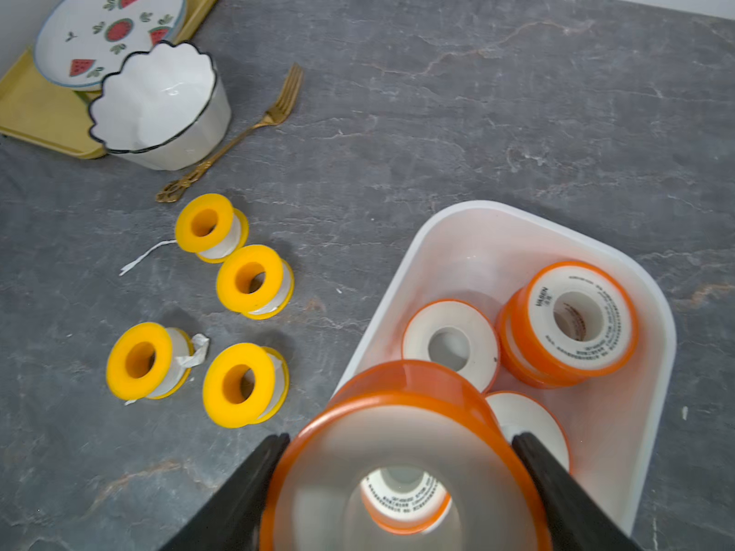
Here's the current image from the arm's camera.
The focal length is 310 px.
In this photo, the way the orange spool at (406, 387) must go, left or right, to reach the yellow tray at (45, 127) is left.
The photo shows the orange spool, relative to the bowl at (161, 108), on the right.
Pushing the orange spool to the bowl at (161, 108) moves it, in depth from the camera, farther
Pushing the yellow tray at (45, 127) to the orange spool moves it, in depth from the camera, closer
